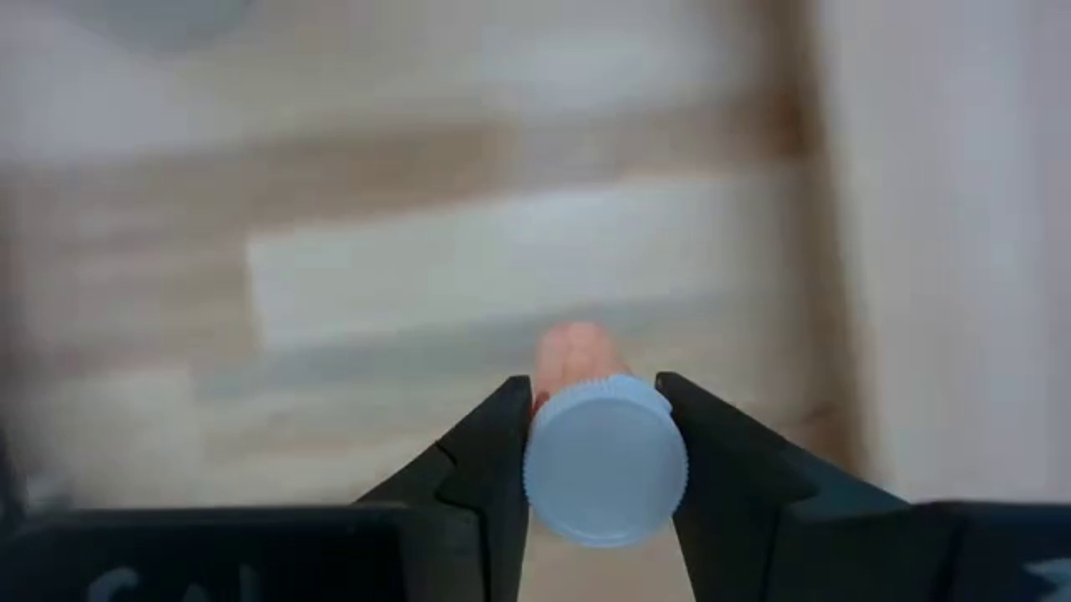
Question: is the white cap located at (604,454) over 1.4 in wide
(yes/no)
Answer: no

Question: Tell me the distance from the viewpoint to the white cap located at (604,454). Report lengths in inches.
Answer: ~3.2 in

